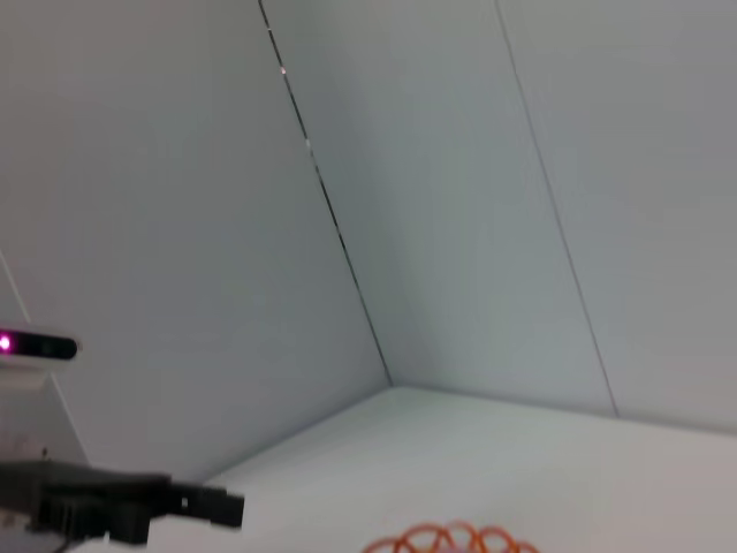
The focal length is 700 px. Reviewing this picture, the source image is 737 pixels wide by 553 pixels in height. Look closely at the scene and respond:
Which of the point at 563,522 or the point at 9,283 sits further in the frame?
the point at 9,283

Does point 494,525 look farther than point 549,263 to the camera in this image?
No

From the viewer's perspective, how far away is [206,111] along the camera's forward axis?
0.907 meters

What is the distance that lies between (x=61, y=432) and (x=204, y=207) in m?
0.427

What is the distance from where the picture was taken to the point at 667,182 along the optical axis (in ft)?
1.730

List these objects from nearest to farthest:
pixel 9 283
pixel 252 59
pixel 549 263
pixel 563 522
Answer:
pixel 563 522, pixel 549 263, pixel 9 283, pixel 252 59

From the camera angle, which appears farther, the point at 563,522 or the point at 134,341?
the point at 134,341

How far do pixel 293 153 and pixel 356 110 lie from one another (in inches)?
5.45

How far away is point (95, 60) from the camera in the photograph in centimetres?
84.6

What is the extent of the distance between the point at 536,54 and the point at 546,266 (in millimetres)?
193

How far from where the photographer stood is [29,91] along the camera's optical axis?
80.6cm

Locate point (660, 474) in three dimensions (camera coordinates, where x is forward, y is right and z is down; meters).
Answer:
(0.527, 0.213, 0.147)

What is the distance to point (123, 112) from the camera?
85.6 cm

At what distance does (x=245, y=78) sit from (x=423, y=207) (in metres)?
0.323

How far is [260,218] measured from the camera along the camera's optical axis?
3.037 feet

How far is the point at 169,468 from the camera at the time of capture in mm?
834

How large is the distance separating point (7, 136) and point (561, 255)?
0.618 m

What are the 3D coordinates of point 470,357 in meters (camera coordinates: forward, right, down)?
(0.816, 0.110, 0.093)

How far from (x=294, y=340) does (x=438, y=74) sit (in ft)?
1.291

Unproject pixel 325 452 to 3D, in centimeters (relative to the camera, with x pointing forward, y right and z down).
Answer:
(82.1, -6.0, 20.5)

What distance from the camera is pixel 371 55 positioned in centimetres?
80.4

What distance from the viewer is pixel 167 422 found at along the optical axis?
2.739 ft

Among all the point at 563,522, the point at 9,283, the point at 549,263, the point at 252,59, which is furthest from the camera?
the point at 252,59
